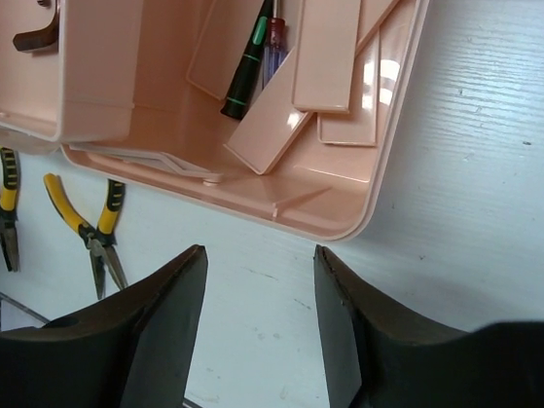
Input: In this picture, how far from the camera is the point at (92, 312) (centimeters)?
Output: About 8.3 centimeters
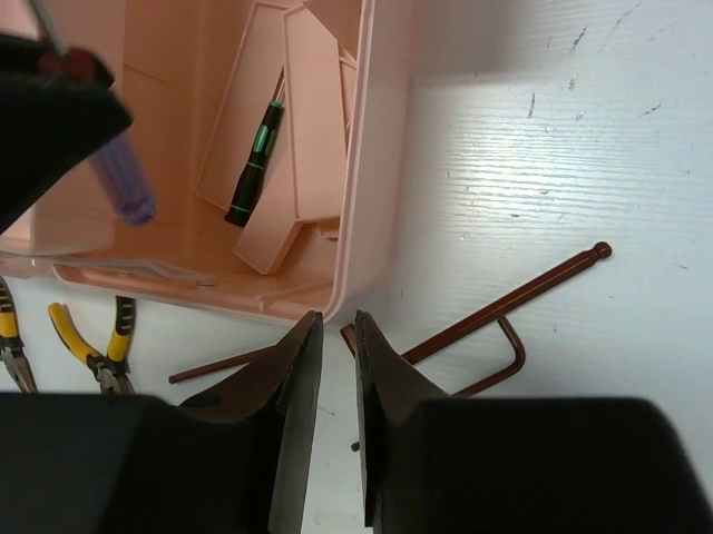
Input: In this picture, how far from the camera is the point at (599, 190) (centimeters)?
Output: About 25.6 centimeters
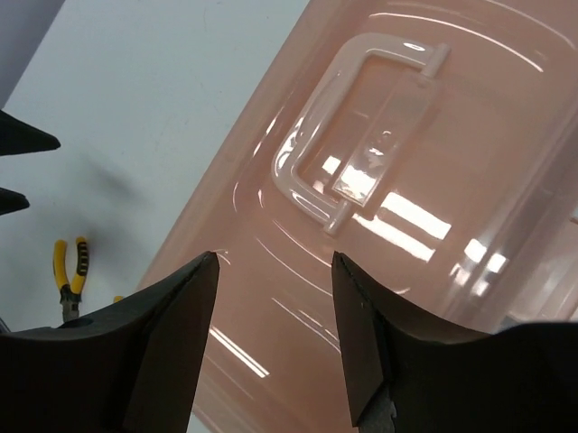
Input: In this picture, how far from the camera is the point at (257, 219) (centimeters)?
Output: About 21.4 centimeters
